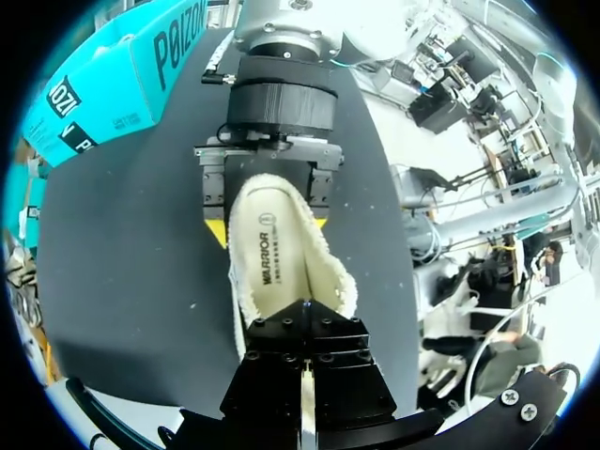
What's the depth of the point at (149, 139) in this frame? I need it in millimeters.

197 millimeters

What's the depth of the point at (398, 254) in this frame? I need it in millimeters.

283 millimeters

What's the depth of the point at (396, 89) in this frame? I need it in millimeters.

1400 millimeters

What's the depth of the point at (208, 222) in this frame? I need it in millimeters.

171 millimeters

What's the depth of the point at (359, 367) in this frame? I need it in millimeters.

58 millimeters

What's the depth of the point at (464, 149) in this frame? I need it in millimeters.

2170 millimeters

